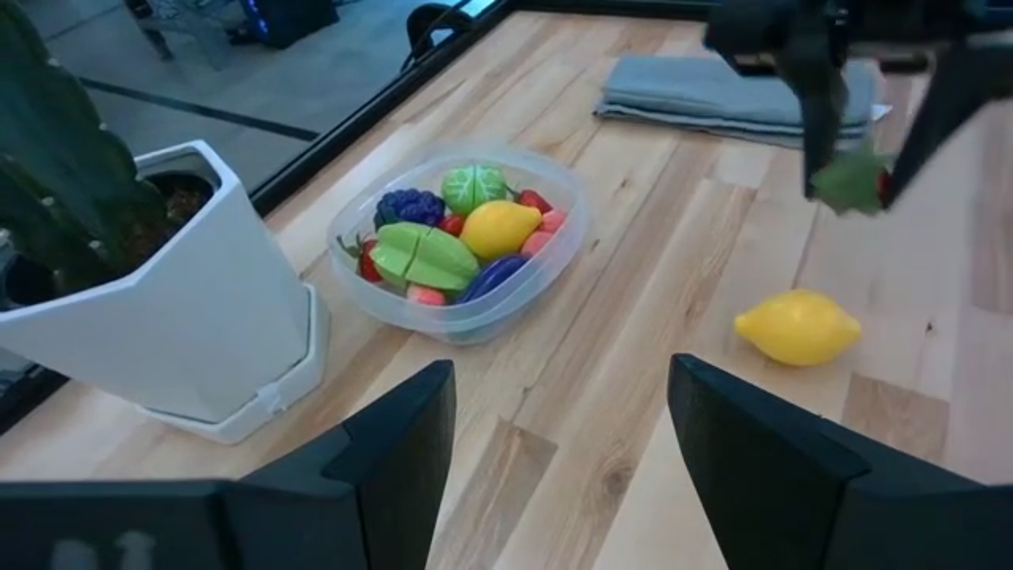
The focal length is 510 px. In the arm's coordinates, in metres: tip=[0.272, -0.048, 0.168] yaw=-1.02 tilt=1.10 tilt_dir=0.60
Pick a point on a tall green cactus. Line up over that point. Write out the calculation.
Tall green cactus: pixel (67, 159)
Going straight down, the gripper lands: below the image
Offset right in the image ≈ -0.211 m
Offset up in the image ≈ 0.138 m
Image right, in the arm's axes = (cos(yaw), sin(yaw)) = (cos(-1.02), sin(-1.02)) = (0.523, -0.852)
Image up, in the arm's axes = (-sin(yaw), cos(yaw)) = (0.852, 0.523)
Move = offset right × image right + offset up × image up = -0.211 × (0.523, -0.852) + 0.138 × (0.852, 0.523) = (0.007, 0.252) m
Target = tip + move = (0.272, -0.048) + (0.007, 0.252) = (0.279, 0.204) m
Distance to move = √(0.007² + 0.252²) = 0.252 m
Lined up before moving (within 0.02 m)? 0.252 ≥ 0.02, so no
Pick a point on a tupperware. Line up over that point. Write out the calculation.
Tupperware: pixel (459, 246)
Going straight down, the gripper lands: below the image
Offset right in the image ≈ -0.061 m
Offset up in the image ≈ 0.206 m
Image right, in the arm's axes = (cos(yaw), sin(yaw)) = (cos(-1.02), sin(-1.02)) = (0.523, -0.852)
Image up, in the arm's axes = (-sin(yaw), cos(yaw)) = (0.852, 0.523)
Move = offset right × image right + offset up × image up = -0.061 × (0.523, -0.852) + 0.206 × (0.852, 0.523) = (0.144, 0.160) m
Target = tip + move = (0.272, -0.048) + (0.144, 0.160) = (0.416, 0.112) m
Distance to move = √(0.144² + 0.160²) = 0.215 m
Lined up before moving (within 0.02 m)? 0.215 ≥ 0.02, so no
